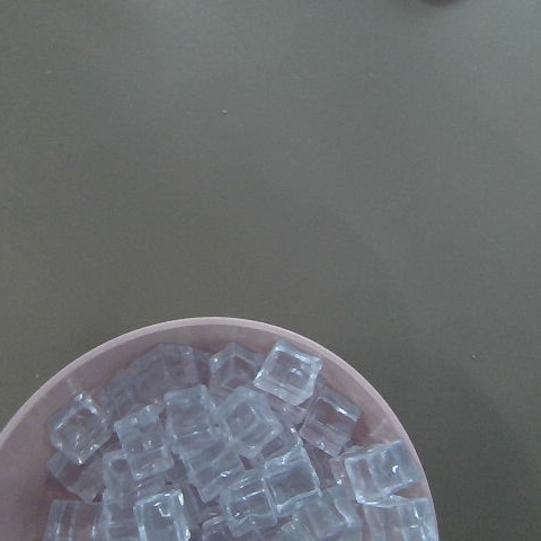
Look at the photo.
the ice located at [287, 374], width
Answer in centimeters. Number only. 2.5
